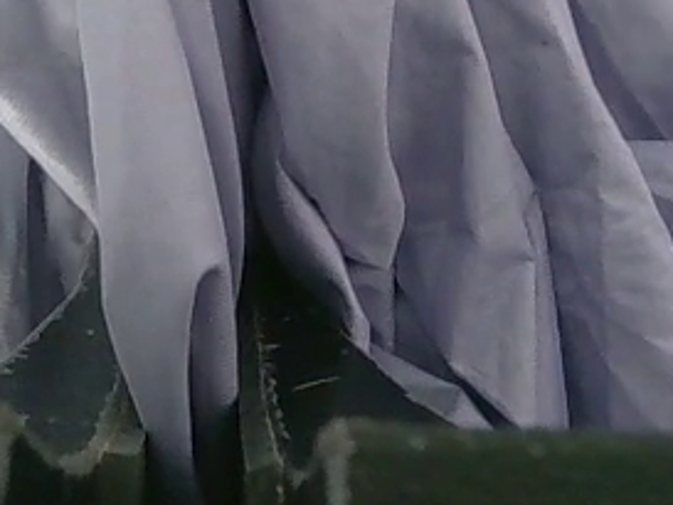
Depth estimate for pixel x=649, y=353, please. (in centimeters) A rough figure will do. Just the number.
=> 15
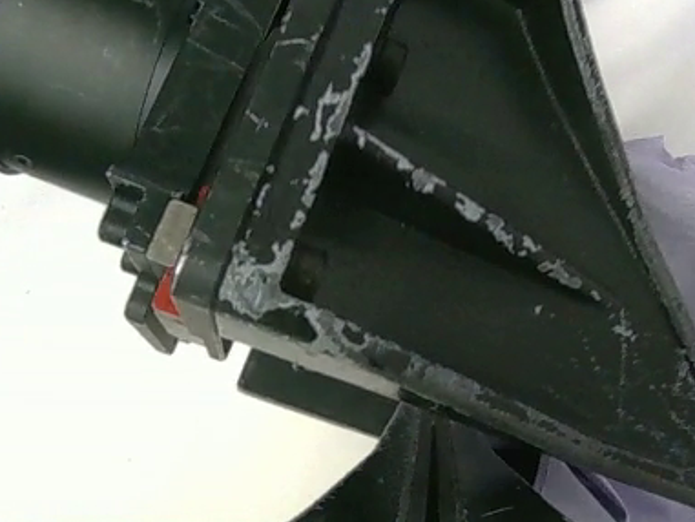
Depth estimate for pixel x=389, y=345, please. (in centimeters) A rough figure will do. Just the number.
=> 10
